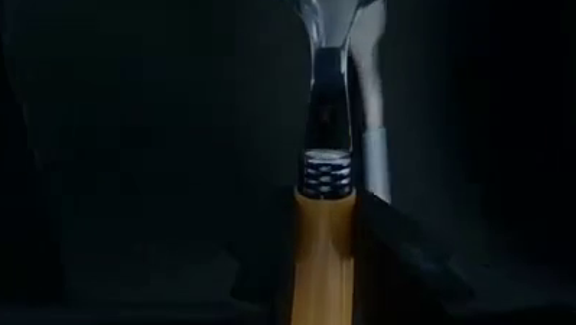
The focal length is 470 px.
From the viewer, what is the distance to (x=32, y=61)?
10.2 centimetres

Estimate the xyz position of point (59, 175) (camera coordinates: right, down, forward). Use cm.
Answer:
(-5.4, 0.3, 11.0)

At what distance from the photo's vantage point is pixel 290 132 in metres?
0.13

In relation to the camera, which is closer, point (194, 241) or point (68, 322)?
point (68, 322)

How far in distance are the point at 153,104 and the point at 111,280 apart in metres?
0.05

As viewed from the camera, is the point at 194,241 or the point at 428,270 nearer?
the point at 428,270

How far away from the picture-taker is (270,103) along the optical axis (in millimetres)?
124

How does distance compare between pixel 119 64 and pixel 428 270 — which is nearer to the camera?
pixel 428 270

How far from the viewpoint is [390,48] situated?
139 mm

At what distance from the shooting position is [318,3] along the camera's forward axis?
9.8cm

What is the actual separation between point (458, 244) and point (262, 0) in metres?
0.10

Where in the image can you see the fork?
[376, 153]

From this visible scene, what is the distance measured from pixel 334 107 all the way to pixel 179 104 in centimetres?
4.1

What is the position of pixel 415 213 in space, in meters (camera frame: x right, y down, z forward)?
(0.041, 0.016, 0.153)

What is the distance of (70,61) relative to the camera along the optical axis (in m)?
0.10

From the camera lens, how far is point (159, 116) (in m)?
0.12

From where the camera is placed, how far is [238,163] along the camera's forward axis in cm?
12.4
